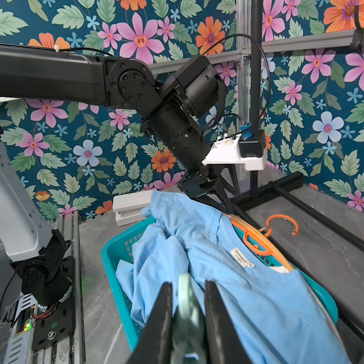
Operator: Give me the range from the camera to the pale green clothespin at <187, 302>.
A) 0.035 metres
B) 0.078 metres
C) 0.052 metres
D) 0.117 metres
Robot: B
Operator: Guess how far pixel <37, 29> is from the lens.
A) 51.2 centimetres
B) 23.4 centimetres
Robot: A
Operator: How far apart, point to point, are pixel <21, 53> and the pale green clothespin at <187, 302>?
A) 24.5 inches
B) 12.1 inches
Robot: B
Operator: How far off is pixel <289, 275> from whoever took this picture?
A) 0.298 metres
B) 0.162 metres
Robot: A
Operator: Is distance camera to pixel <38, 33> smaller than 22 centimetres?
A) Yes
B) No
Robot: B
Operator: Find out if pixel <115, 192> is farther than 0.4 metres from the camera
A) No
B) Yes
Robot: B
